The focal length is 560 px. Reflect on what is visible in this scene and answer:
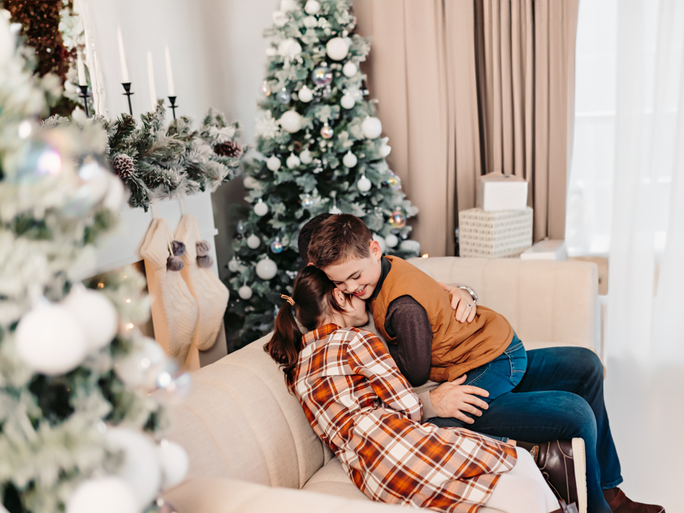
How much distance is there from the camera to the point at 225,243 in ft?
11.0

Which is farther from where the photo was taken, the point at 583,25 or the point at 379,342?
the point at 583,25

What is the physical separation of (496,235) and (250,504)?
2.08 meters

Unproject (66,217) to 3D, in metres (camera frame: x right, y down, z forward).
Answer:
(-0.27, -0.04, 0.55)

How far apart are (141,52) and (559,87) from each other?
80.6 inches

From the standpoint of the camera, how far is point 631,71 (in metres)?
2.46

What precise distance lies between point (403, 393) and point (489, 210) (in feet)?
5.34

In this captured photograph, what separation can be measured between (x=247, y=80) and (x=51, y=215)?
3.04 m

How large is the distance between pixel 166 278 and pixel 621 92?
211 centimetres

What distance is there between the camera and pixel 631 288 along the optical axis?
2562 millimetres

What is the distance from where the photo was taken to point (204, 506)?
828 millimetres

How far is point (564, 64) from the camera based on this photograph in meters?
2.76

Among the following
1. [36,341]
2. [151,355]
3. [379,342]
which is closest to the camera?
[36,341]

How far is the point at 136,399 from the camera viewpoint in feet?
1.98

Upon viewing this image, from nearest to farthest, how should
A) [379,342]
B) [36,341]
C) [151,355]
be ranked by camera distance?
[36,341] < [151,355] < [379,342]

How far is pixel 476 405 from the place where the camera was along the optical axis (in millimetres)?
1435

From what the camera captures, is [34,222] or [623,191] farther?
[623,191]

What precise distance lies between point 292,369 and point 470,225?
161 cm

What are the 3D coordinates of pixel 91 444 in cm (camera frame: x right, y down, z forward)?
(-24, 18, 54)

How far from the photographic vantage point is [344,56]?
263cm

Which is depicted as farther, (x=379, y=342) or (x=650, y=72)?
(x=650, y=72)

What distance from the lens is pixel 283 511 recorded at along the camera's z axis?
0.81m

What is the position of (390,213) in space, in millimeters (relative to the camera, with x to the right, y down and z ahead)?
(242, -217, 2794)
